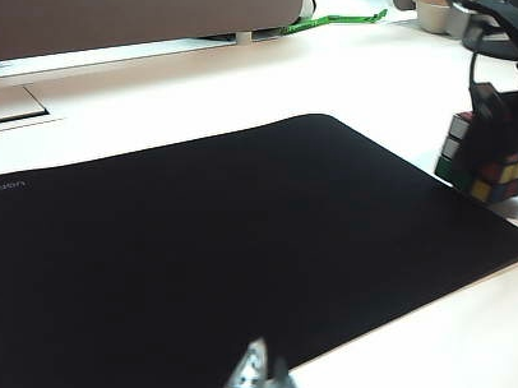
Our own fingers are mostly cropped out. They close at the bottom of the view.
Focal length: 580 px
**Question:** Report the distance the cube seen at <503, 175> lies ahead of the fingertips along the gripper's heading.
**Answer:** 31.5 cm.

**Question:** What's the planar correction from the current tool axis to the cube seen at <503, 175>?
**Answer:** Right 14.6 cm, down 15.2 cm.

